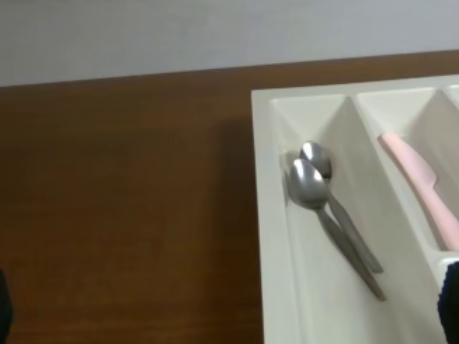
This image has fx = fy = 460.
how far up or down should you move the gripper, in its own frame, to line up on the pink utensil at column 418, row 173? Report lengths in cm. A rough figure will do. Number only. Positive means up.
-13
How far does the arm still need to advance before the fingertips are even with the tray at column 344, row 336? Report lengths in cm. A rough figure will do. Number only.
11
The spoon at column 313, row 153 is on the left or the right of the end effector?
right
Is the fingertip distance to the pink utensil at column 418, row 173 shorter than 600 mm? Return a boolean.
True
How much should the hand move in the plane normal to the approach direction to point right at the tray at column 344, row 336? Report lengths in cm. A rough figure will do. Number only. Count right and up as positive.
[+7, -15]
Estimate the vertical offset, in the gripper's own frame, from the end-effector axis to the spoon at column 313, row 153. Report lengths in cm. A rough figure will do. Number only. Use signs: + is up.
-12
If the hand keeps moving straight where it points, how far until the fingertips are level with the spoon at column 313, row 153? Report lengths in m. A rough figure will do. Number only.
0.27
